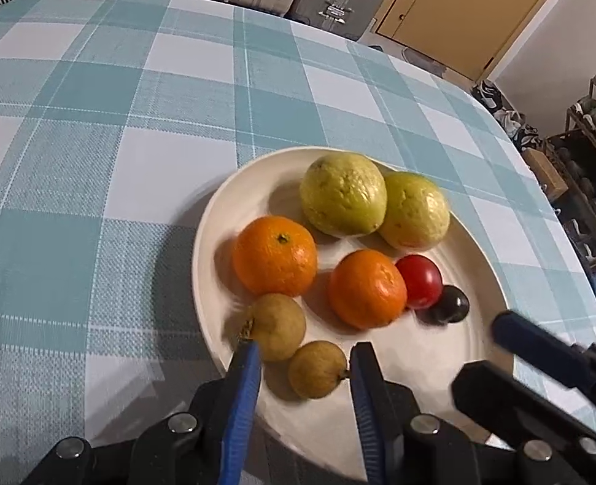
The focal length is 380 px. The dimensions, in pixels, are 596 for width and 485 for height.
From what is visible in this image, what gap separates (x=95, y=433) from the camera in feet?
0.398

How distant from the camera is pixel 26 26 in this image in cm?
24.1

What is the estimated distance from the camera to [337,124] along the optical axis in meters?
0.311

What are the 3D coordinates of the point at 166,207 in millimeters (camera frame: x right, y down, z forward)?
(-72, -19, 197)

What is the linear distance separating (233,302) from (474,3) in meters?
2.526

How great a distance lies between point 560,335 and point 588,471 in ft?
0.882

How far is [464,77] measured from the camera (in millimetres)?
2286

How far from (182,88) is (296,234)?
0.169 metres

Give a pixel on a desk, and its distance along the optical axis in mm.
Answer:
(29, 189), 167 mm

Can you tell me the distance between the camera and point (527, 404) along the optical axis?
9.5cm

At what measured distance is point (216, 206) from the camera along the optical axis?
17.9 centimetres

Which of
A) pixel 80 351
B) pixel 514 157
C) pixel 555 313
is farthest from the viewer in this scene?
pixel 514 157

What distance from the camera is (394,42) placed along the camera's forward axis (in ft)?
6.761

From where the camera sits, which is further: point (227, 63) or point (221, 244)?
point (227, 63)

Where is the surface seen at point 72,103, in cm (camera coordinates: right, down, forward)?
(-15.4, -9.6, 21.3)

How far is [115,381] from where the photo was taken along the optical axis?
13.7 cm

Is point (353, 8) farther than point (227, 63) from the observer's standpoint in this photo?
Yes

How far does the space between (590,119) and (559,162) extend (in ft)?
0.921
